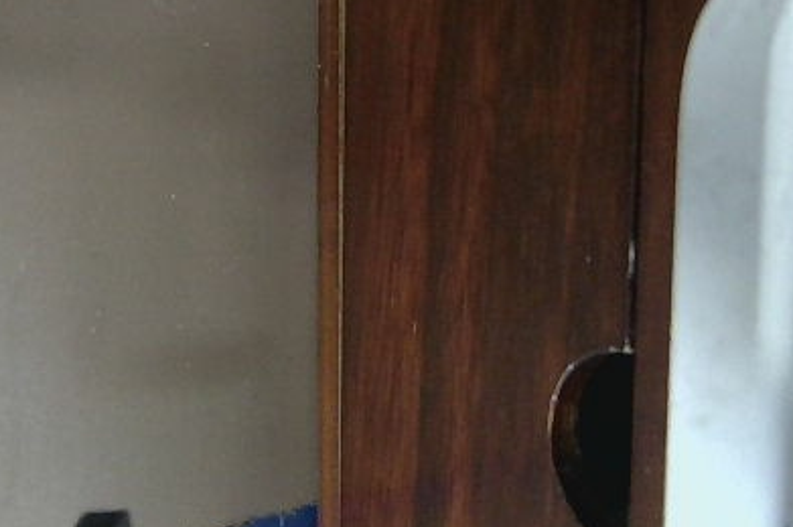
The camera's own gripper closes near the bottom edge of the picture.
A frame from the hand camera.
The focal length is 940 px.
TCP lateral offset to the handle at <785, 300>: Right 4 centimetres.
